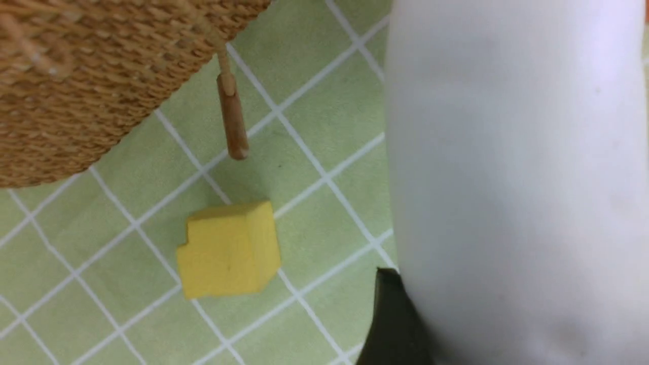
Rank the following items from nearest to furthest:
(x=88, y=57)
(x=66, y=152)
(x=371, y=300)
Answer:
(x=371, y=300) → (x=88, y=57) → (x=66, y=152)

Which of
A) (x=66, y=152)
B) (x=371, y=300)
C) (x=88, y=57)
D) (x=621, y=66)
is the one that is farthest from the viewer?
(x=66, y=152)

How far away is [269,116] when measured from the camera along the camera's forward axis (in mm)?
210

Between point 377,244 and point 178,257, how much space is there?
3.44 inches

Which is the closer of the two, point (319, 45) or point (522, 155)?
point (522, 155)

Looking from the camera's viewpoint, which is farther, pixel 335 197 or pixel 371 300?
pixel 335 197

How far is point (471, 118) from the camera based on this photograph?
71 millimetres

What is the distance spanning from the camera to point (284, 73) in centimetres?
20.5

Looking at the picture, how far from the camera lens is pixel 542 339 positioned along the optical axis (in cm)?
7.7

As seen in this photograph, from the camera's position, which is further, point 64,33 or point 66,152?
point 66,152

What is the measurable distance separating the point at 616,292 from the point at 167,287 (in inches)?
8.05

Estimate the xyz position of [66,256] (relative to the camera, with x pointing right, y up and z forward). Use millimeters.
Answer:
(-135, -35, 238)

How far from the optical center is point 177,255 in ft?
0.624

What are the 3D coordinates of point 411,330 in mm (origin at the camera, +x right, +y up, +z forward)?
(16, -27, 88)

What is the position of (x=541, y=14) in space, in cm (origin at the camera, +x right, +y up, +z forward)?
(3.1, 2.5, 6.6)

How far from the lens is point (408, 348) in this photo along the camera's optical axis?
3.32 inches

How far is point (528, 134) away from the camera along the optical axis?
69 millimetres

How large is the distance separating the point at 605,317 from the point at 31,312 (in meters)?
0.270

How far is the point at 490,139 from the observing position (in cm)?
7.1

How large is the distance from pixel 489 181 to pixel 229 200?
0.538 feet

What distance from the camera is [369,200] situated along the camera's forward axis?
208 mm

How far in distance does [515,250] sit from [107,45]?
124 mm
